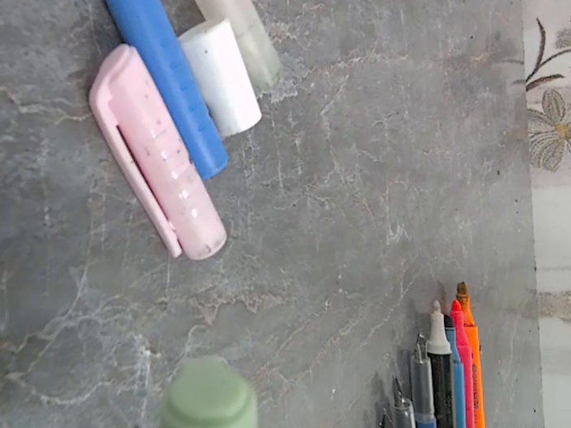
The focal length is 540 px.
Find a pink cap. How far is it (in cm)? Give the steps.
Position in the image: (128, 106)
Edge pixels: (105, 59), (201, 258)
Size in the image = √((201 − 105)² + (258 − 59)²) = 221 px
True size ≈ 5.6 cm
Distance = focal length × true size ÷ size in the image = 540 × 5.6 ÷ 221 = 13.7 cm
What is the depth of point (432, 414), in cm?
28.4
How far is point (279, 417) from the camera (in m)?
0.190
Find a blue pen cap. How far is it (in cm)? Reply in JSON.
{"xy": [133, 2], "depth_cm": 13.4}
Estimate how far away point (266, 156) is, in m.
0.193
